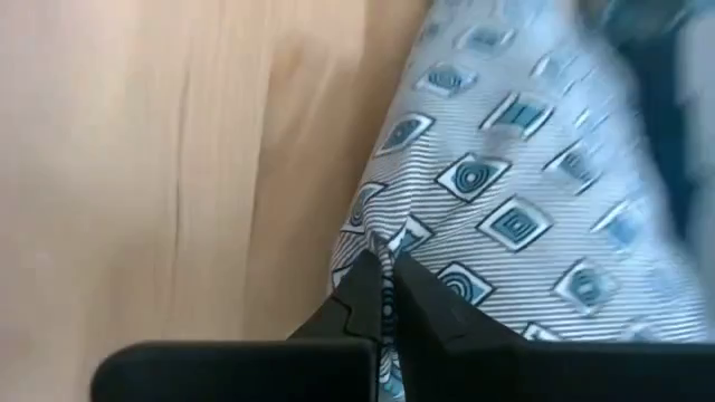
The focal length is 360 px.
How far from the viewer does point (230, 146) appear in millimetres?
133

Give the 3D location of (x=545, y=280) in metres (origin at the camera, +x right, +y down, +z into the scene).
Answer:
(0.072, 0.029, 0.135)

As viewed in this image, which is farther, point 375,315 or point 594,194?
point 594,194

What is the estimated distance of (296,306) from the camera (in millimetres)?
147

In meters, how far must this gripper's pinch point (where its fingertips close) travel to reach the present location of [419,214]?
0.026

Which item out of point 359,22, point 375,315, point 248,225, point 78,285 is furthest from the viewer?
point 359,22

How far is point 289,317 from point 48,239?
83 mm

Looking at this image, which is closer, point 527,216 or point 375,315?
point 375,315

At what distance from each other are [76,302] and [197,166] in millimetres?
53

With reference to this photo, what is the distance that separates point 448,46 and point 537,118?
0.050m

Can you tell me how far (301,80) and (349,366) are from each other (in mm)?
138

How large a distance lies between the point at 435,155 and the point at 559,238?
0.060 meters

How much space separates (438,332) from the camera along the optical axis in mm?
63

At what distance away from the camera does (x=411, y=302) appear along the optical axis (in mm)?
78

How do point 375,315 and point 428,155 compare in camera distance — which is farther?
point 428,155

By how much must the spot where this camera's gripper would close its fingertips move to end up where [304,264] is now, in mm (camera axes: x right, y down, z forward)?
(-31, 7, 41)

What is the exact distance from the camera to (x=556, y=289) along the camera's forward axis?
0.135 meters

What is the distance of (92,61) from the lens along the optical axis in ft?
0.349

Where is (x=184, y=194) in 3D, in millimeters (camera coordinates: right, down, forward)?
(-57, -3, 122)

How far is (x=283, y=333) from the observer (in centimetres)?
14.3

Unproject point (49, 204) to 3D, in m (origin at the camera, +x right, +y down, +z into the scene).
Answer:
(-0.084, 0.001, 0.099)

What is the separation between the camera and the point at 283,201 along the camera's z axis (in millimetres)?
145

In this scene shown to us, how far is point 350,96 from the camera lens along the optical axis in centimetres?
17.0

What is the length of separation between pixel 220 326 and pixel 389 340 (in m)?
0.066

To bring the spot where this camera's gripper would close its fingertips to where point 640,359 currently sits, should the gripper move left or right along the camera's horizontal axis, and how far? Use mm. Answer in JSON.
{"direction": "right", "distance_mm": 18}

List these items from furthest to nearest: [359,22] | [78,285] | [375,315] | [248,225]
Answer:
[359,22], [248,225], [78,285], [375,315]

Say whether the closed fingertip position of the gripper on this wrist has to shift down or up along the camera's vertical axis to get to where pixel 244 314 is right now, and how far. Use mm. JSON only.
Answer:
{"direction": "down", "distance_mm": 23}
